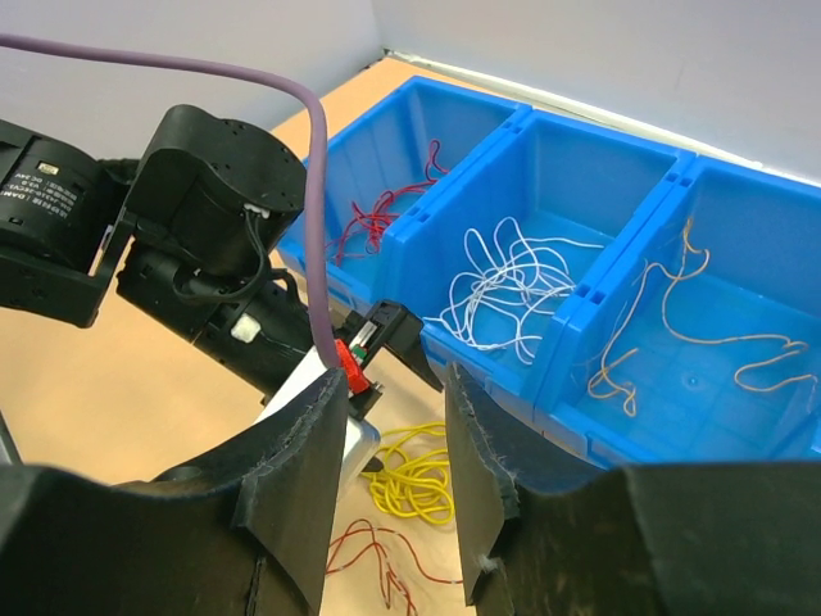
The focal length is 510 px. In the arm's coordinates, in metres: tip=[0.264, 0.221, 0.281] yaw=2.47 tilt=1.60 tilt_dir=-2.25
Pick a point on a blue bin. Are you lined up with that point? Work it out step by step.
Blue bin: at (757, 221)
Going straight down, the gripper lands at: (470, 592)
Offset right in the picture ≈ 0.250 m
Offset up in the picture ≈ 0.224 m
Picture right, in the arm's axes = (cos(yaw), sin(yaw)) = (cos(2.47), sin(2.47)) = (-0.783, 0.622)
Picture up, in the arm's axes = (-sin(yaw), cos(yaw)) = (-0.622, -0.783)
Move = offset right × picture right + offset up × picture up = 0.250 × (-0.783, 0.622) + 0.224 × (-0.622, -0.783) = (-0.335, -0.020) m
Target = tip + move = (0.264, 0.221) + (-0.335, -0.020) = (-0.071, 0.201) m
Length of the move = √((-0.335)² + (-0.020)²) = 0.336 m
Lined up (within 0.02 m)? 0.336 ≥ 0.02, so no
